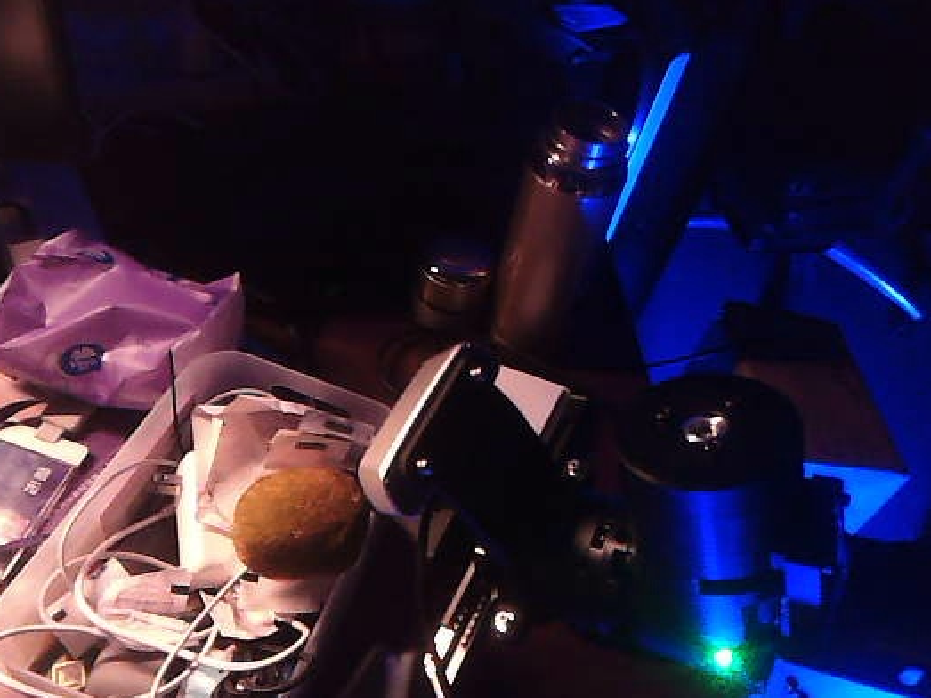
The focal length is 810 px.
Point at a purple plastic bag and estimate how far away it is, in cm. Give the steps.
Pixel: (88, 321)
Opposite edges: (94, 403), (133, 259)
Size in the image = sqrt((133 - 94)^2 + (403 - 259)^2) = 149 px
Physical size ≈ 10.1 cm
Depth = focal length * physical size / size in the image = 810 * 10.1 / 149 = 54.9 cm
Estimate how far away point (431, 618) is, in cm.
34.1
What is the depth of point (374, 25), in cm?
88.1
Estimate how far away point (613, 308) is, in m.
0.755
